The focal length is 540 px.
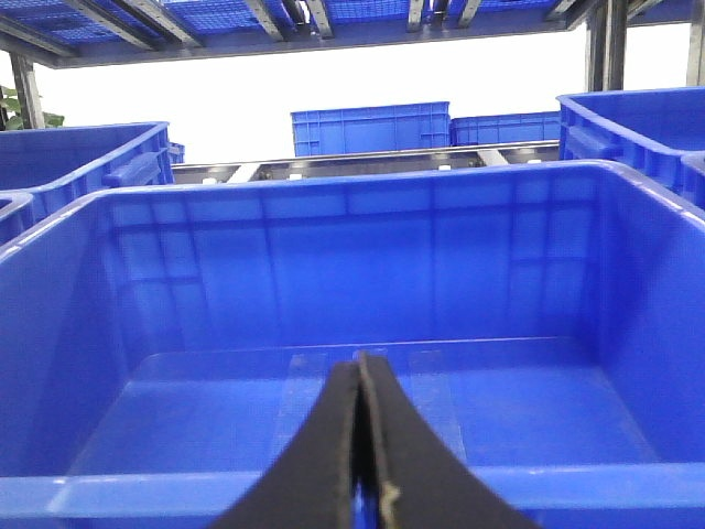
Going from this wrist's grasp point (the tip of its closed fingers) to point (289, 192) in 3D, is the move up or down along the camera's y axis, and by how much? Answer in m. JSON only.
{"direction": "up", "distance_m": 0.080}

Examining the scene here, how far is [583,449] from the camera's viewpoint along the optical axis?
36.1 centimetres

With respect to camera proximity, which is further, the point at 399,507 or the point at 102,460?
the point at 102,460

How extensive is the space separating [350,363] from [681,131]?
740 mm

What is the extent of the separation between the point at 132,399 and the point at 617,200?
40.1cm

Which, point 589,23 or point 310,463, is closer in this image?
point 310,463

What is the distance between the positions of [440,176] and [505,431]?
0.628 feet

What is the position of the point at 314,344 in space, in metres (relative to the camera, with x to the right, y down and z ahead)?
(-0.038, 0.081, 0.480)

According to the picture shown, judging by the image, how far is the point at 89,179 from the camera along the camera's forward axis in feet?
1.709

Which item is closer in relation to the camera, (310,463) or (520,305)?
(310,463)

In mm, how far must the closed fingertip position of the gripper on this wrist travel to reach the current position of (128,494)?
107

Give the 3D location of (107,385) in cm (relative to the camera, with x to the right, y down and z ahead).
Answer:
(-19.7, 10.4, 42.9)

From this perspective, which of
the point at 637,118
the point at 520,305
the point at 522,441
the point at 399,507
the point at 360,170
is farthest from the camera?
the point at 360,170

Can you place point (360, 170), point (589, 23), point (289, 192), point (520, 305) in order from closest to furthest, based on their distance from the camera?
point (289, 192)
point (520, 305)
point (360, 170)
point (589, 23)

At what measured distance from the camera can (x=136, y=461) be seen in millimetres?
378

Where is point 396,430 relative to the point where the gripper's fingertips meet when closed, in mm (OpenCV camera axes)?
(5, -4, -33)

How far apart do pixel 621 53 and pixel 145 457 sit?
1700 millimetres

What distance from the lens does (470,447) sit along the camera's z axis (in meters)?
0.368

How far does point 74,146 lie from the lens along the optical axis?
29.05 inches

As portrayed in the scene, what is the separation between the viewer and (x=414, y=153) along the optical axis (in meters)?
1.035

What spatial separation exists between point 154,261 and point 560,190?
334mm

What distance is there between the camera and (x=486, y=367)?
441 millimetres

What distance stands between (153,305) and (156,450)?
0.131 meters

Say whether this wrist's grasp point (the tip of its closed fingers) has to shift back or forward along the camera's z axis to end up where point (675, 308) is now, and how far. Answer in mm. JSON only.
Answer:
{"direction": "forward", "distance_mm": 207}

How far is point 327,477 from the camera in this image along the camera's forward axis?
0.072 m

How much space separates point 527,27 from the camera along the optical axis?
1711 millimetres

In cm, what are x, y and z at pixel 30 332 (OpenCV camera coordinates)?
(-20.7, 5.0, 34.5)
